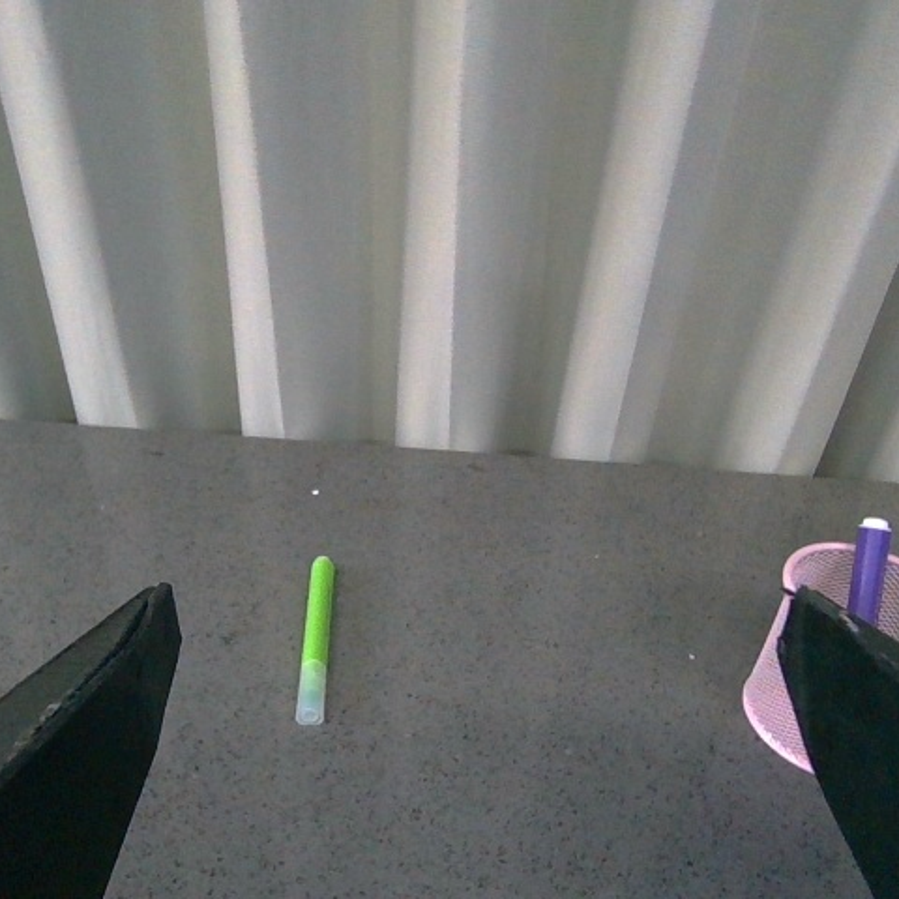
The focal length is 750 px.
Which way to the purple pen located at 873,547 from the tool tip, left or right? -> Right, judging by the image.
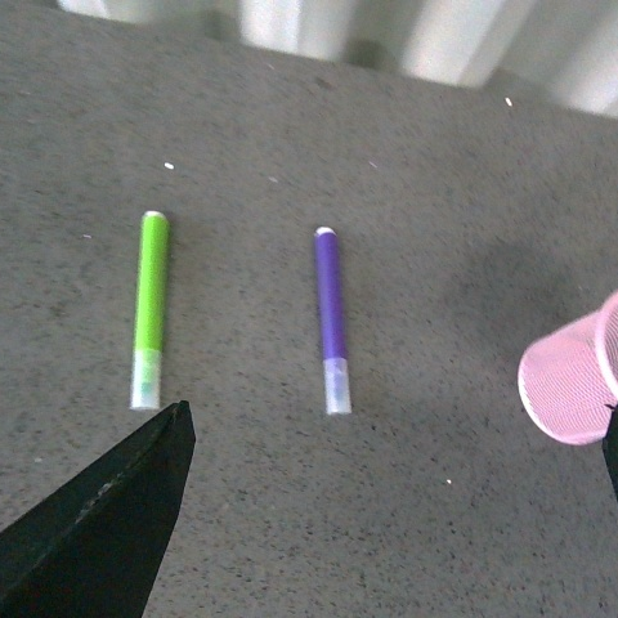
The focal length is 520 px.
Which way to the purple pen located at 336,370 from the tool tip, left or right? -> Left, judging by the image.
